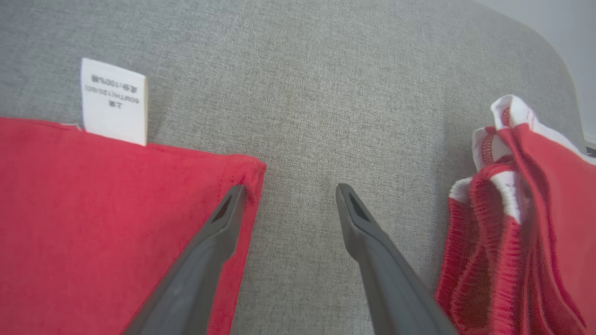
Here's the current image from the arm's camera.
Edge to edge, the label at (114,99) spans 0.028 m.
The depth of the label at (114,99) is 0.094 m.
